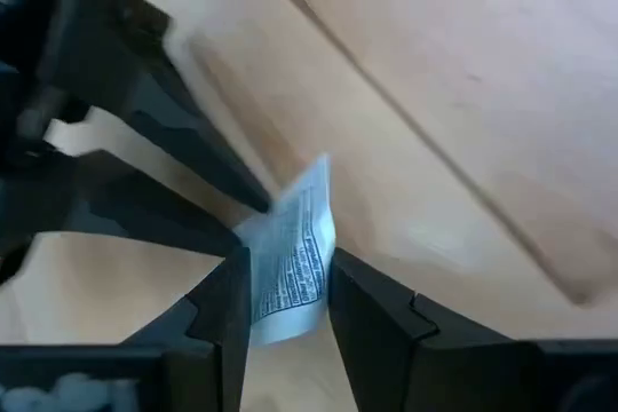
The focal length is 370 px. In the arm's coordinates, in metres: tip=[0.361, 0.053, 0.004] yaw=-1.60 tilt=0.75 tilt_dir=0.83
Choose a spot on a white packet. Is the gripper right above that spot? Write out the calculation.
White packet: at (288, 236)
Spot straight below the gripper: (296, 268)
Gap right in the picture ≈ -0.005 m
Gap up in the picture ≈ 0.010 m
Picture right, in the arm's axes = (cos(yaw), sin(yaw)) = (cos(-1.60), sin(-1.60)) = (-0.029, -1.000)
Picture up, in the arm's axes = (-sin(yaw), cos(yaw)) = (1.000, -0.029)
Move = gap right · picture right + gap up · picture up = -0.005 · (-0.029, -1.000) + 0.010 · (1.000, -0.029) = (0.010, 0.005) m
New position = tip + move = (0.361, 0.053) + (0.010, 0.005) = (0.371, 0.058) m
Length of the move = √(0.010² + 0.005²) = 0.011 m
Lined up (within 0.02 m)? 0.011 < 0.02, so yes
